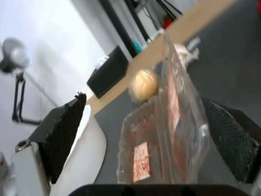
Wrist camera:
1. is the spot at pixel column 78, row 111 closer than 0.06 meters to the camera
no
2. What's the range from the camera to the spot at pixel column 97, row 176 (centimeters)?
around 33.3 centimeters
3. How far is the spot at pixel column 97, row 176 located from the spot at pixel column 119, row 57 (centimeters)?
around 46.8 centimeters
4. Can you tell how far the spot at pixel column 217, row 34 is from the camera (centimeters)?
around 33.8 centimeters
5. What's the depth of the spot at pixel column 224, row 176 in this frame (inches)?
around 6.4 inches
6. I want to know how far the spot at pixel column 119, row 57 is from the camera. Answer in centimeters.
around 68.5 centimeters
